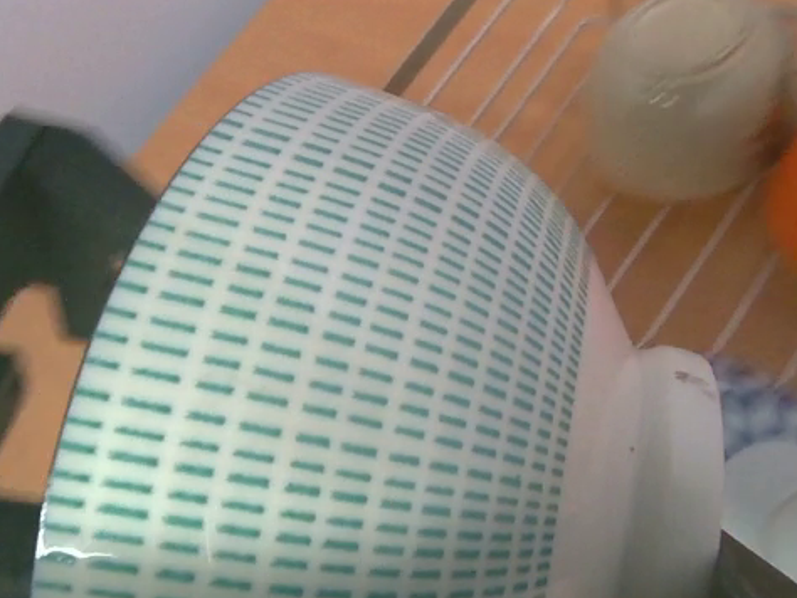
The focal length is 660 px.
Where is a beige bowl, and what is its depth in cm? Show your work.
Pixel: (686, 88)
Endpoints: (591, 68), (772, 115)
Span in the image = √((772 - 591)² + (115 - 68)²) = 187 px
Real span ≈ 9.0 cm
Distance from the camera = focal length × real span / span in the image = 660 × 9.0 / 187 = 31.8 cm
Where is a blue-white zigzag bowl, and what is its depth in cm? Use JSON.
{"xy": [796, 482], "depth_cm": 19.5}
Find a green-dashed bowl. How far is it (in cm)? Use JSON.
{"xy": [350, 415], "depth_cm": 6.1}
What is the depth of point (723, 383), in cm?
22.2
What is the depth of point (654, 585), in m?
0.08
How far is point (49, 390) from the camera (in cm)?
50.5
